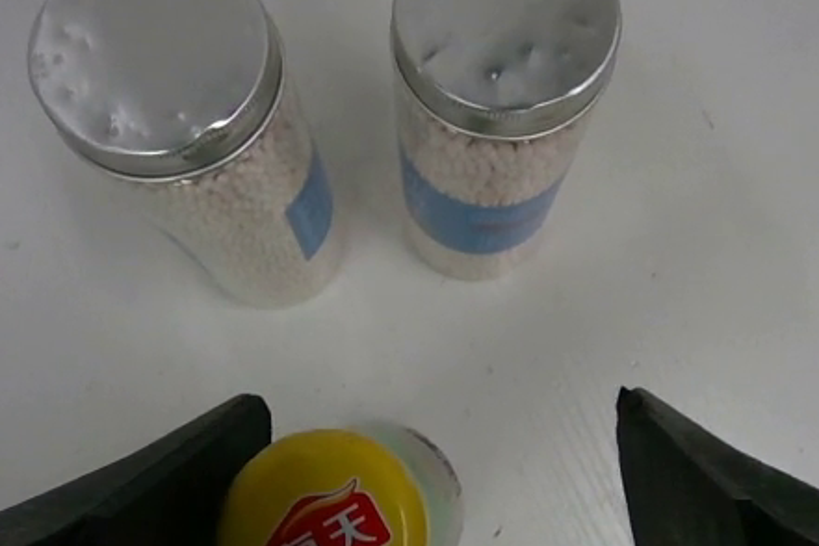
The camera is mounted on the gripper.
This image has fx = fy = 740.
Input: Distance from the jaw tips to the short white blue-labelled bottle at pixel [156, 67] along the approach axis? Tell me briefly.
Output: 7.2 centimetres more.
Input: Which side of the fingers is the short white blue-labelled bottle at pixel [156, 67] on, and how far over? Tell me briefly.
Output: 6.7 centimetres to the left.
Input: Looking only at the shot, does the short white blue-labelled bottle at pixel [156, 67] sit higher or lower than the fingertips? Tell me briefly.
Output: The short white blue-labelled bottle at pixel [156, 67] is higher in the shot.
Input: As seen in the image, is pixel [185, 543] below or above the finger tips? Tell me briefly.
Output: Pixel [185, 543] appears below the finger tips in the image.
